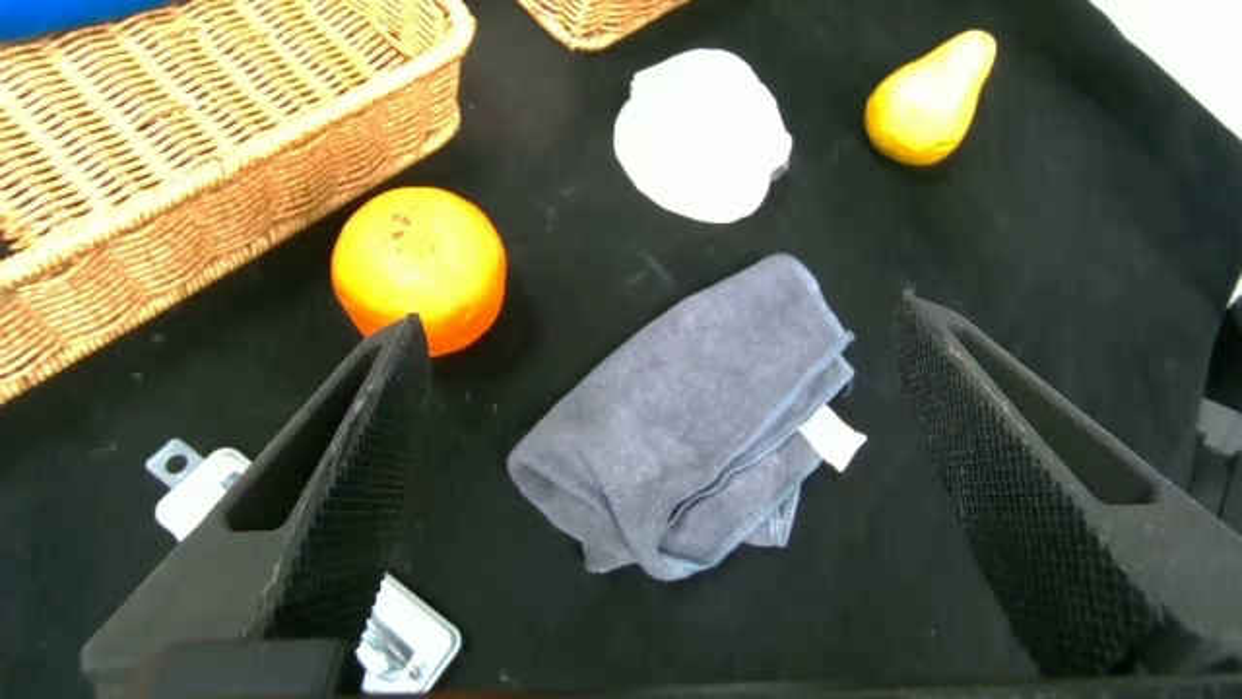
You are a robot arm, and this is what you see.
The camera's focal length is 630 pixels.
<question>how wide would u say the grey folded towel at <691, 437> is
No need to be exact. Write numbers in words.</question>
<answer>Twelve centimetres.</answer>
